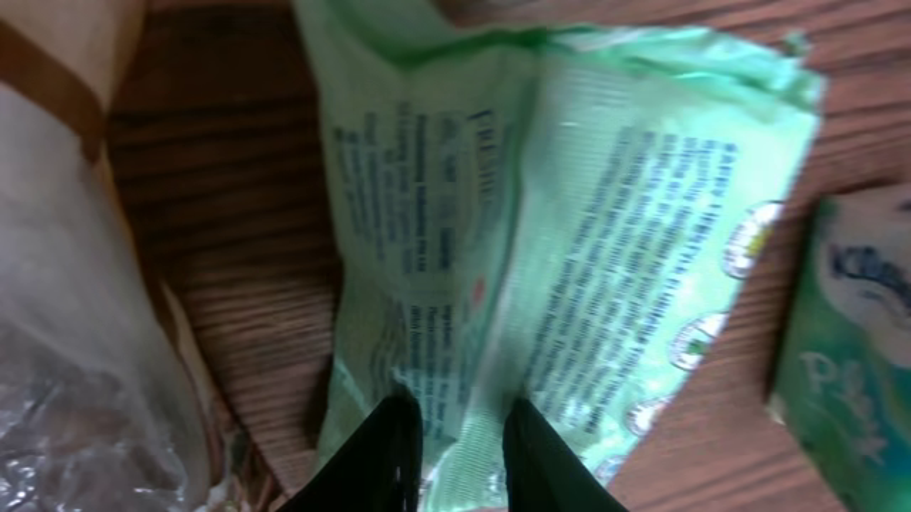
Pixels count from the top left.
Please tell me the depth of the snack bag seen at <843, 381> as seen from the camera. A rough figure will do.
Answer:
approximately 11 centimeters
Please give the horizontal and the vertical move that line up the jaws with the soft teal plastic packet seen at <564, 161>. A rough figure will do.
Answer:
2 centimeters to the right / 5 centimeters up
